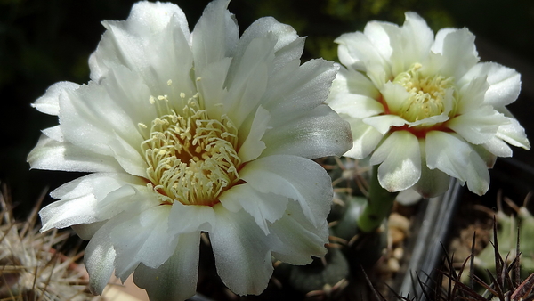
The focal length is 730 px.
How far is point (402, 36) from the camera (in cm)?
15.0
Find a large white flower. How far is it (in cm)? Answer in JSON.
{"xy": [425, 105], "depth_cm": 15.0}
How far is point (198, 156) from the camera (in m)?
0.16
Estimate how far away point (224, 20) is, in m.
0.14
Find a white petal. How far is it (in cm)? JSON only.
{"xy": [81, 199], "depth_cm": 13.3}
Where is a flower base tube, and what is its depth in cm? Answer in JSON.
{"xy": [376, 205], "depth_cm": 16.1}
